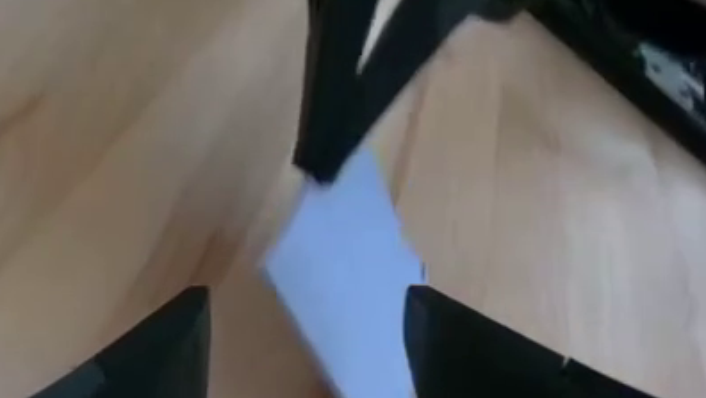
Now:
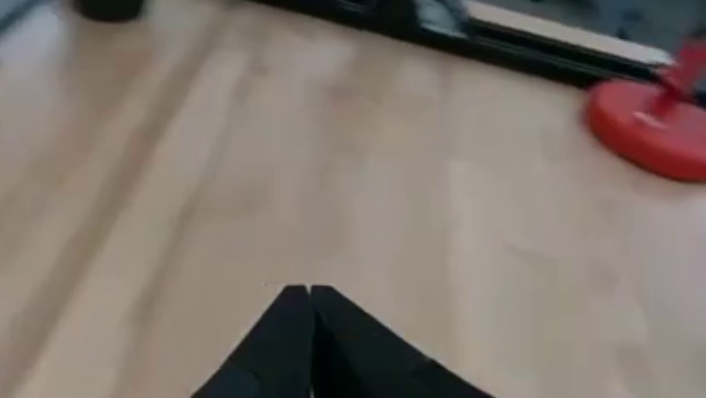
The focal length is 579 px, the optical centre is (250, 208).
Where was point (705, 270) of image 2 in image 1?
out of view
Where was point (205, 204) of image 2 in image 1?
hidden
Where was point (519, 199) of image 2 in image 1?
out of view
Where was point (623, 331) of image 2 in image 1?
out of view
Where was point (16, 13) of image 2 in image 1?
out of view
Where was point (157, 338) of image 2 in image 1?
out of view
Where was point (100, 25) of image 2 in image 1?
out of view
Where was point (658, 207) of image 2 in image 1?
out of view
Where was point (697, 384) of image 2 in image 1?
out of view
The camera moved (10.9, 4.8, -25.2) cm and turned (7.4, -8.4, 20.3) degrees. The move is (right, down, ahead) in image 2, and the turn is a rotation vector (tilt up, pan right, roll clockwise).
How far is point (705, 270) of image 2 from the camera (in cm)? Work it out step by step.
Match in image 1: out of view, so can't triangulate
Estimated depth ≈ 45.5 cm
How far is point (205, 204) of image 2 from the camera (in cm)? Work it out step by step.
Match in image 1: hidden, so can't triangulate
Estimated depth ≈ 41.2 cm
